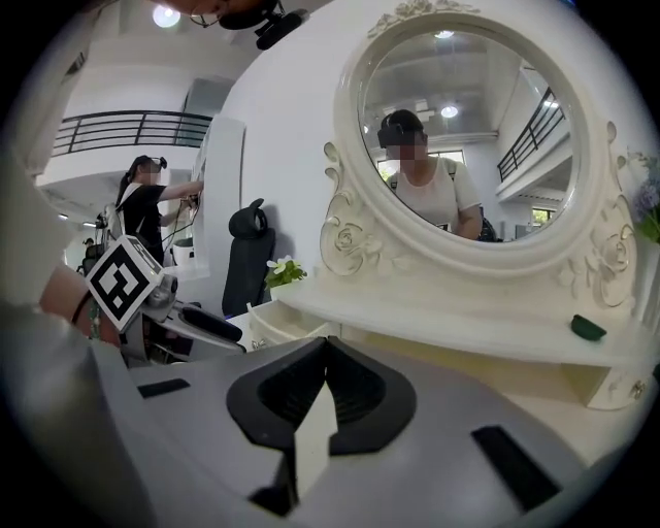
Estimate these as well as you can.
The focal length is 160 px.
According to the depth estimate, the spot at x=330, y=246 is 34.9 centimetres from the camera.
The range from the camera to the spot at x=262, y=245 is 58.1 centimetres.
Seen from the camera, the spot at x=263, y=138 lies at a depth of 71.9 centimetres.
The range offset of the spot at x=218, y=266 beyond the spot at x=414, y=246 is 65.1 centimetres.
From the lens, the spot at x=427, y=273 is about 23.5 centimetres away.
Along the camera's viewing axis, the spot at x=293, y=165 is 55.2 centimetres out.
